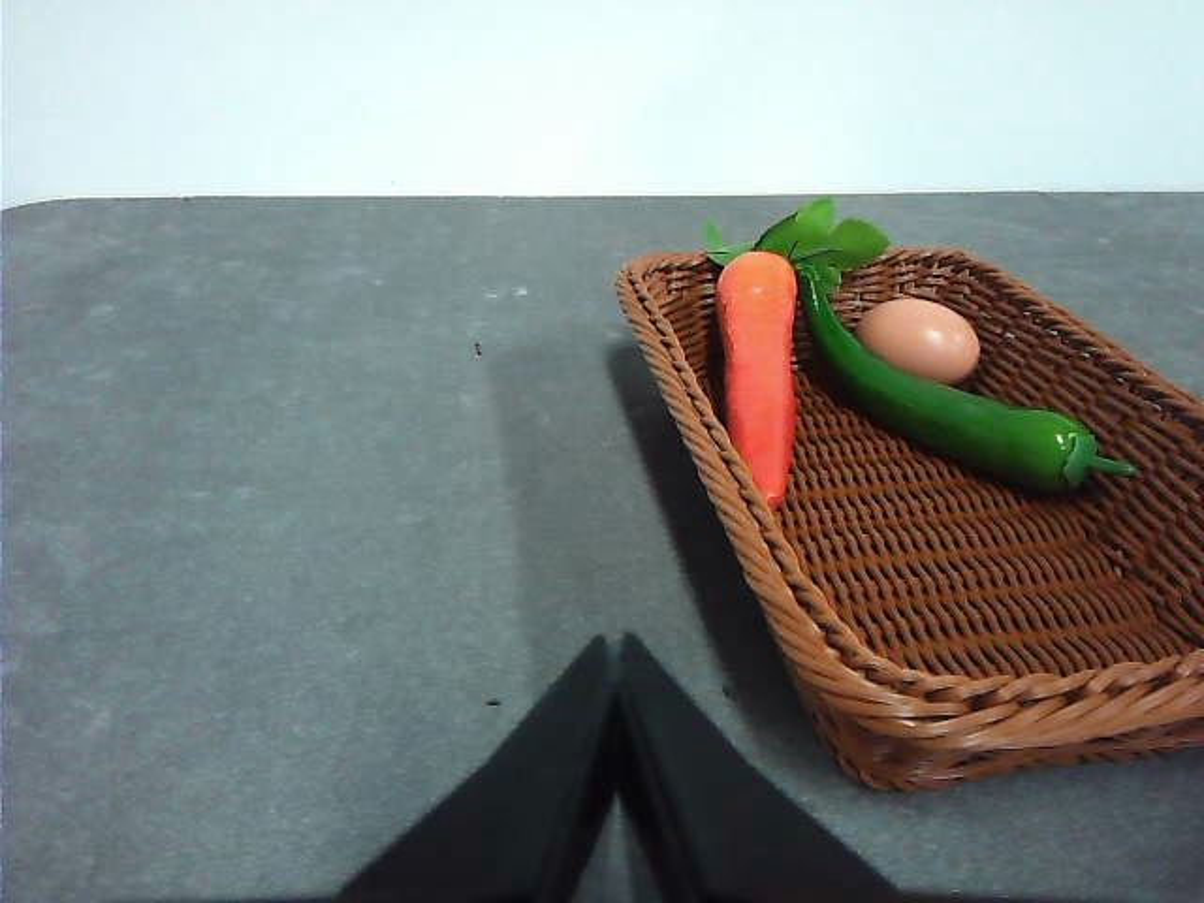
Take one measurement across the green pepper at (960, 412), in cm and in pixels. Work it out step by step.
True size ≈ 14.4 cm
Edges: (809, 326), (1080, 481)
Size in pixels = √((1080 - 809)² + (481 - 326)²) = 312 px
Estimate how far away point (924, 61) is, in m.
0.725
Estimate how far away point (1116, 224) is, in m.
0.723
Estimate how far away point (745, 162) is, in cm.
75.0
